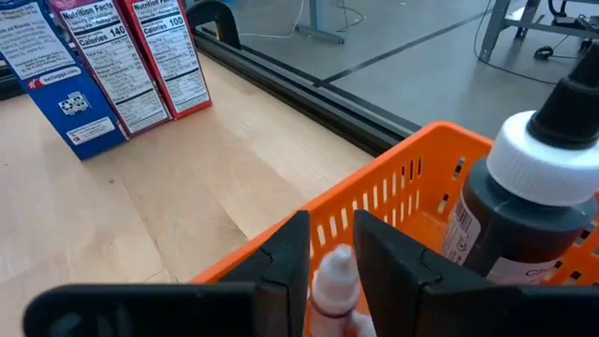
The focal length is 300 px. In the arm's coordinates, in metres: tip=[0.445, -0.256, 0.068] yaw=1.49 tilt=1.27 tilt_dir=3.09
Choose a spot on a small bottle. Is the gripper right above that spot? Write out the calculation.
Small bottle: at (335, 285)
Where the gripper would land: (334, 311)
Gap right in the picture ≈ -0.001 m
Gap up in the picture ≈ -0.018 m (measured parallel to the ground, though from here the point appears above the landing spot)
Picture right, in the arm's axes = (cos(yaw), sin(yaw)) = (cos(1.49), sin(1.49)) = (0.081, 0.997)
Picture up, in the arm's axes = (-sin(yaw), cos(yaw)) = (-0.997, 0.081)
Move = gap right · picture right + gap up · picture up = -0.001 · (0.081, 0.997) + (-0.018) · (-0.997, 0.081) = (0.018, -0.002) m
New position = tip + move = (0.445, -0.256) + (0.018, -0.002) = (0.463, -0.258) m
Distance to move = √(0.018² + (-0.002)²) = 0.018 m
Lined up (within 0.02 m)? 0.018 < 0.02, so yes
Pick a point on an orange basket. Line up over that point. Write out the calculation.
Orange basket: at (406, 186)
Where the gripper would land: (334, 311)
Gap right in the picture ≈ 0.042 m
Gap up in the picture ≈ 0.047 m
Picture right, in the arm's axes = (cos(yaw), sin(yaw)) = (cos(1.49), sin(1.49)) = (0.081, 0.997)
Picture up, in the arm's axes = (-sin(yaw), cos(yaw)) = (-0.997, 0.081)
Move = gap right · picture right + gap up · picture up = 0.042 · (0.081, 0.997) + 0.047 · (-0.997, 0.081) = (-0.043, 0.046) m
New position = tip + move = (0.445, -0.256) + (-0.043, 0.046) = (0.402, -0.210) m
Distance to move = √((-0.043)² + 0.046²) = 0.063 m
Lined up before the move (within 0.02 m)? 0.063 ≥ 0.02, so no
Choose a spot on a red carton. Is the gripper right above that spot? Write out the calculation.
Red carton: at (156, 15)
Where the gripper would land: (334, 311)
Gap right in the picture ≈ -0.123 m
Gap up in the picture ≈ 0.192 m
Picture right, in the arm's axes = (cos(yaw), sin(yaw)) = (cos(1.49), sin(1.49)) = (0.081, 0.997)
Picture up, in the arm's axes = (-sin(yaw), cos(yaw)) = (-0.997, 0.081)
Move = gap right · picture right + gap up · picture up = -0.123 · (0.081, 0.997) + 0.192 · (-0.997, 0.081) = (-0.201, -0.107) m
New position = tip + move = (0.445, -0.256) + (-0.201, -0.107) = (0.244, -0.363) m
Distance to move = √((-0.201)² + (-0.107)²) = 0.228 m
Lined up (within 0.02 m)? 0.228 ≥ 0.02, so no
